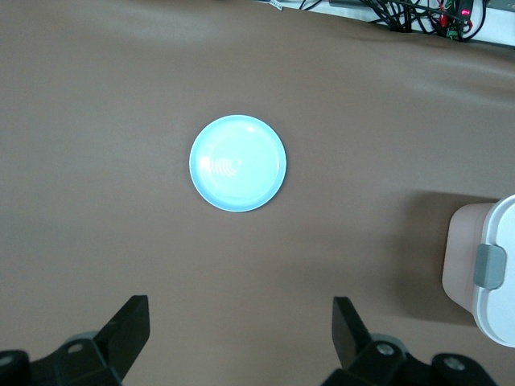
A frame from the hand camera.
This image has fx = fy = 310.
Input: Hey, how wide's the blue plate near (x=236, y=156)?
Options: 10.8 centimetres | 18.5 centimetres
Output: 18.5 centimetres
